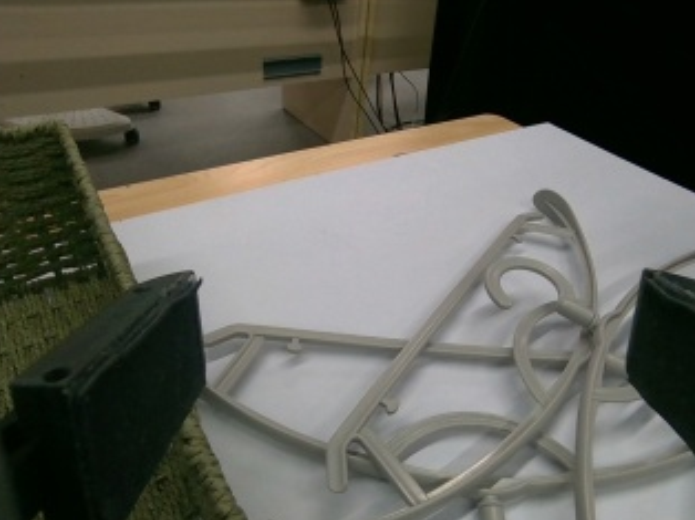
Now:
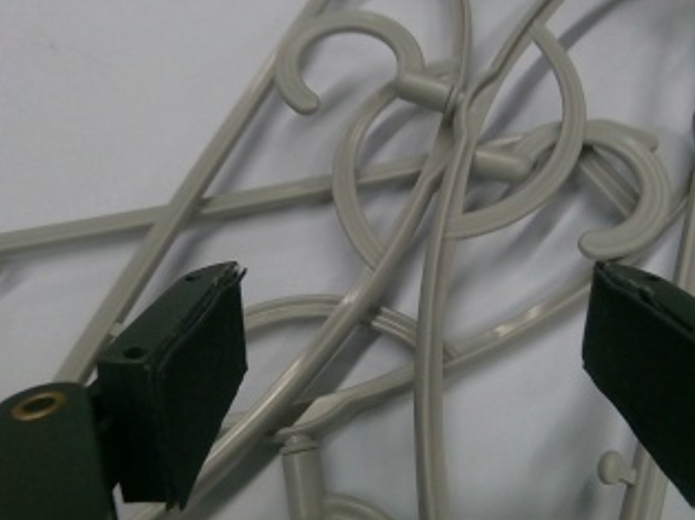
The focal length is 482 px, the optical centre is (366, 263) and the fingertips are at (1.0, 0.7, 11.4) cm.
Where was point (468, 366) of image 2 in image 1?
[601, 485]
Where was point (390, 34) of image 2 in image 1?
[554, 276]
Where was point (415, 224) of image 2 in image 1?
[569, 387]
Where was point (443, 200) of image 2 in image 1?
[590, 375]
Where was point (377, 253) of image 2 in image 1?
[545, 398]
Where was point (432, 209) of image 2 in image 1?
[580, 380]
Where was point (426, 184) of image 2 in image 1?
[576, 365]
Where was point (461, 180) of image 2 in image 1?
[601, 367]
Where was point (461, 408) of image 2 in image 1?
[598, 512]
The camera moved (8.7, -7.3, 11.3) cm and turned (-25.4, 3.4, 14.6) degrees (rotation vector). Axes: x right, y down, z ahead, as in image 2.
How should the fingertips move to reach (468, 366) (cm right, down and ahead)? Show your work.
In image 1: (601, 485)
Lens distortion: small
Corrected for the turn = (601, 485) rotated by (25.4, -3.4, -14.6) degrees = (570, 202)
Parallax in y = 202 - 366 = -164 px
Pixels from centre = 202 - 263 = -61 px
Depth = (focal length * move down - pixels from centre * move ahead) / parallax = (482 * (-7.3) - (-61) * 11.3) / (-164) = (-3518.6 - (-689.3)) / (-164) = -2829.3 / (-164) = 17.3 cm
Right of the camera = (x - centre x) * depth / focal length = (468 - 366) * 17.3 / 482 = 3.7 cm
Down from the camera = (y - centre y) * depth / focal length = (366 - 263) * 17.3 / 482 = 3.7 cm
Offset = (right, down, depth) - fingertips = (3.7, 3.7, 17.3) - (1.0, 0.7, 11.4) = (2.7, 3.0, 5.9) cm
Would the fingertips close on that exact spot? no
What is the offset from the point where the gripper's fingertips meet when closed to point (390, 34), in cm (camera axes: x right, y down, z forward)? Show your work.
In image 1: (554, 276)
Lens distortion: small
Corrected for the turn = (554, 276) rotated by (25.4, -3.4, -14.6) degrees = (509, 3)
Parallax in x = 509 - 390 = 119 px
Pixels from centre = 509 - 366 = 143 px
Depth = (focal length * move right - pixels from centre * move ahead) / parallax = (482 * 8.7 - 143 * 11.3) / 119 = (4193.4 - 1615.9) / 119 = 2577.5 / 119 = 21.7 cm
Right of the camera = (x - centre x) * depth / focal length = (390 - 366) * 21.7 / 482 = 1.1 cm
Down from the camera = (y - centre y) * depth / focal length = (34 - 263) * 21.7 / 482 = -10.3 cm
Offset = (right, down, depth) - fingertips = (1.1, -10.3, 21.7) - (1.0, 0.7, 11.4) = (0.1, -11.0, 10.3) cm
Would the fingertips close on that exact spot? no
